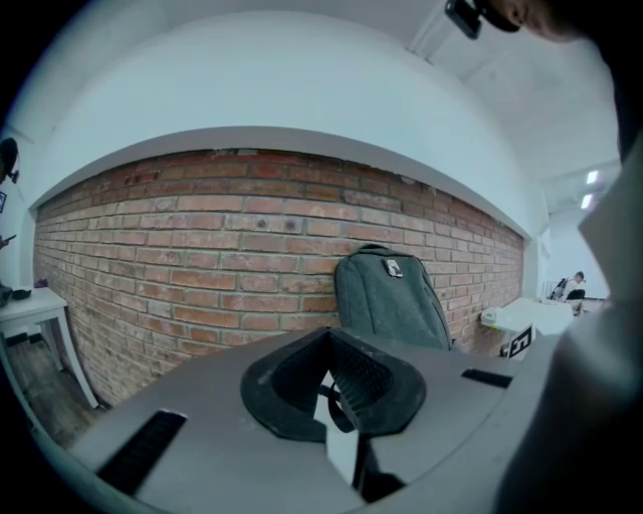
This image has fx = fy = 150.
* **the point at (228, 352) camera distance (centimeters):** 6.9
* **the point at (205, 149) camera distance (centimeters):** 37.8
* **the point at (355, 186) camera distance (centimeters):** 48.3
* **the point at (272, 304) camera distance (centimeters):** 41.7
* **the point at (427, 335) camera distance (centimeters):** 23.9
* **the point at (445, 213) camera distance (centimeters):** 57.7
